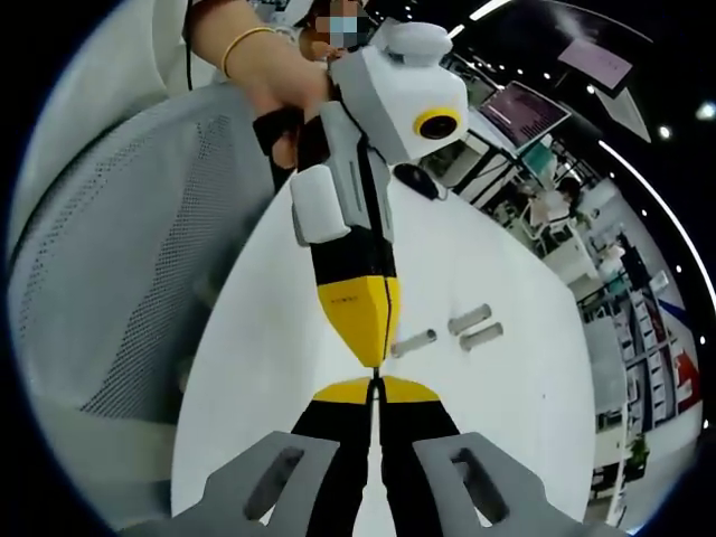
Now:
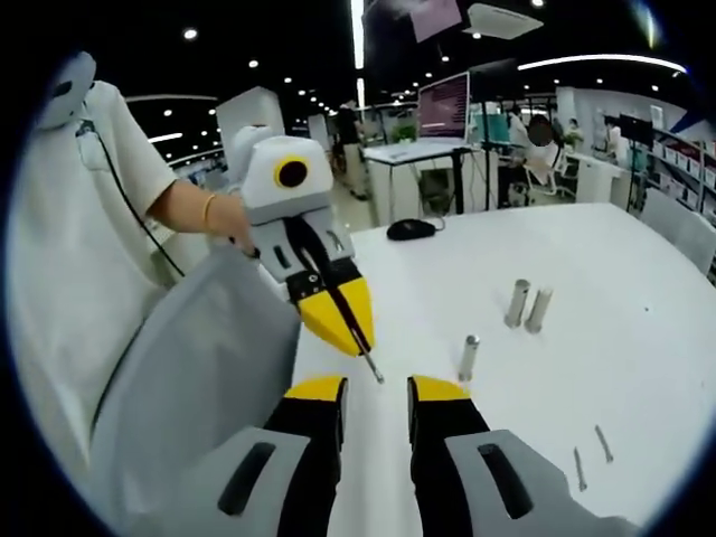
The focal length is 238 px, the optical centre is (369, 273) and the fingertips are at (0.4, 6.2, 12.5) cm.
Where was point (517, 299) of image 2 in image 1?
[472, 317]
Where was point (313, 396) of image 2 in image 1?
[342, 400]
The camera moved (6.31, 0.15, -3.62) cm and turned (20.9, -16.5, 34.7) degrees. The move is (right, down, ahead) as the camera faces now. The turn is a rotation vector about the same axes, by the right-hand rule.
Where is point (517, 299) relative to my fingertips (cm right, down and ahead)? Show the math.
Match in image 1: (472, 317)
Lens distortion: too large to triangulate
Depth by eye ≈ 24.7 cm
Right of the camera ≈ 17.9 cm
Down from the camera ≈ 3.2 cm
Offset = (right, down, depth) - fingertips = (17.9, 3.2, 24.7) - (0.4, 6.2, 12.5) = (17.5, -3.0, 12.2) cm
If I closed now, would that point be between the fingertips? no
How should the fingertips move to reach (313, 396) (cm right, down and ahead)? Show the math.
Match in image 1: (342, 400)
Lens distortion: significant, but it mostly cancels in the depth
Corrected for the turn = (342, 400) rotated by (-20.9, 16.5, -34.7) degrees = (555, 520)
Parallax in x = 555 - 313 = 242 px
Pixels from centre = 555 - 369 = 186 px
Depth = (focal length × move right - pixels from centre × move ahead) / parallax = (238 × 6.31 - 186 × (-3.62)) / 242 = (1501.78 - (-673.32)) / 242 = 2175.1 / 242 = 9.0 cm
Right of the camera ≈ -2.4 cm
Down from the camera ≈ 5.3 cm
Offset = (right, down, depth) - fingertips = (-2.4, 5.3, 9.0) - (0.4, 6.2, 12.5) = (-2.8, -0.9, -3.5) cm
If I closed now, would that point be between the fingertips? maybe
